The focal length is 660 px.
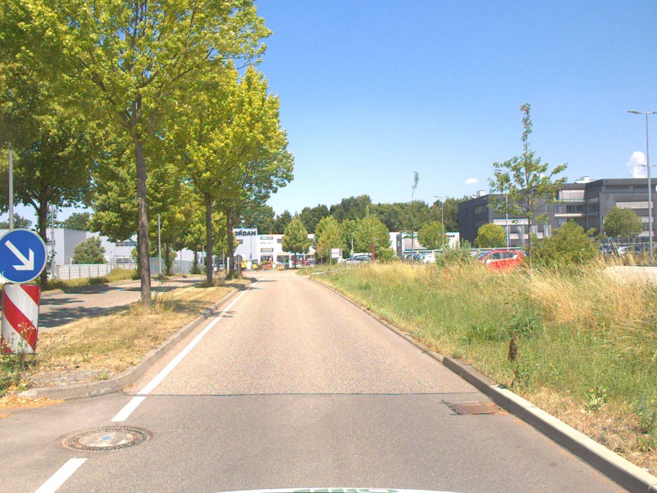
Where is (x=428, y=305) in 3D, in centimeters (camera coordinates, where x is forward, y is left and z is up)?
(1492, -223, -126)

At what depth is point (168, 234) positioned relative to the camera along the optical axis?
53420 mm

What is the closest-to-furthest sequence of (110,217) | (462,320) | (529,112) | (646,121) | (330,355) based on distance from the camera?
(330,355), (462,320), (529,112), (110,217), (646,121)

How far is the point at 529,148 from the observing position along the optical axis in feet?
54.9

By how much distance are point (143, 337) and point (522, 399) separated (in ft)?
22.1

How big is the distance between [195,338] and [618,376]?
7.44 meters

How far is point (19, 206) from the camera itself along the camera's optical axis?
2705 cm

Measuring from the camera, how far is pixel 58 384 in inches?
279

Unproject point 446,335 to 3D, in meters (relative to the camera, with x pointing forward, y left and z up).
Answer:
(10.59, -1.88, -1.34)

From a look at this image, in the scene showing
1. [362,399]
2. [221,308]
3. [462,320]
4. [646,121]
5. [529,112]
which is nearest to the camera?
[362,399]

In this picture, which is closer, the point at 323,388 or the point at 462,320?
the point at 323,388

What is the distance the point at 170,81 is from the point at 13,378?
24.8 feet

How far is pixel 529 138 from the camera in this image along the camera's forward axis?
16673 millimetres

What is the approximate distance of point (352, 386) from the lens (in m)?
7.44

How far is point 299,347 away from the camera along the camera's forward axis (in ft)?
35.0

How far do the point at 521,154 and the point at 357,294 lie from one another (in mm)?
7958

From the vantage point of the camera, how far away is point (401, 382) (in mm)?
7740

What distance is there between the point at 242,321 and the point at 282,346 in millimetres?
4297

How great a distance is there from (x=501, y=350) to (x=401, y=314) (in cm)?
564

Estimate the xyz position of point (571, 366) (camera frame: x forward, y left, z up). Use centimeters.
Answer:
(734, -265, -125)

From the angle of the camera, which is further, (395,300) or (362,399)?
(395,300)

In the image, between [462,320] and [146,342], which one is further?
[462,320]

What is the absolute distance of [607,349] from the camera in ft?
27.1
